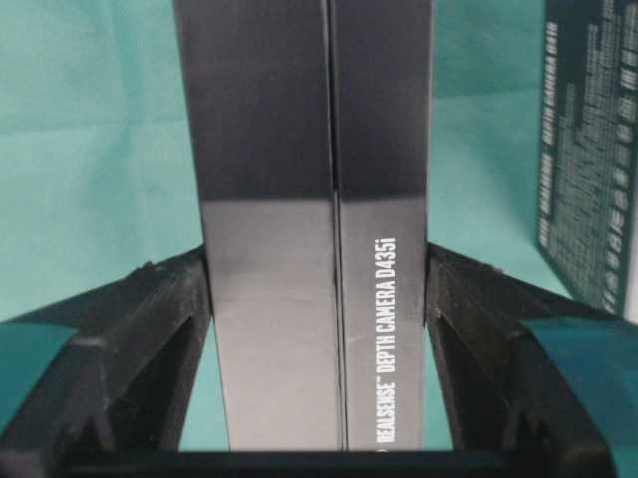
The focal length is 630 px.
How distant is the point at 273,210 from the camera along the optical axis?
138mm

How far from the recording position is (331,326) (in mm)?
149

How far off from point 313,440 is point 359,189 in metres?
0.067

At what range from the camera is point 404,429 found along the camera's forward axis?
160mm

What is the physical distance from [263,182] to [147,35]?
0.159 m

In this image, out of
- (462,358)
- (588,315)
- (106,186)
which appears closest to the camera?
(588,315)

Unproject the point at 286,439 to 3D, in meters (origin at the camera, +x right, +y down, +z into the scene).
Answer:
(-0.006, 0.052, 0.161)

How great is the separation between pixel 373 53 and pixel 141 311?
67 millimetres

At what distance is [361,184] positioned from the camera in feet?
0.448

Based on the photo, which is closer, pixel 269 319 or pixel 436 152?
pixel 269 319

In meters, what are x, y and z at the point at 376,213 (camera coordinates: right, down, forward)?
(0.015, -0.005, 0.139)

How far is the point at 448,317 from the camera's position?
0.445ft

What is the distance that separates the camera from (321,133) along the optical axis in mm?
132

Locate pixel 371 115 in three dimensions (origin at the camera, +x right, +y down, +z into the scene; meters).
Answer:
(0.013, -0.025, 0.130)

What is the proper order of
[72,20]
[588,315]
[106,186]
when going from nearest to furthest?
1. [588,315]
2. [72,20]
3. [106,186]

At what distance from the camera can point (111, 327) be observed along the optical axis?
0.103m

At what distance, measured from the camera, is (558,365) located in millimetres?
90

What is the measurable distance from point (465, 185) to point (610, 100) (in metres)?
0.090

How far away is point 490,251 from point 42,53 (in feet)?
0.739

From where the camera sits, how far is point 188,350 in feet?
0.478

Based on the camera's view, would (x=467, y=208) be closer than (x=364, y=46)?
No

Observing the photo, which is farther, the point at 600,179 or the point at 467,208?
the point at 467,208

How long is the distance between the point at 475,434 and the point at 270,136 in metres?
0.073
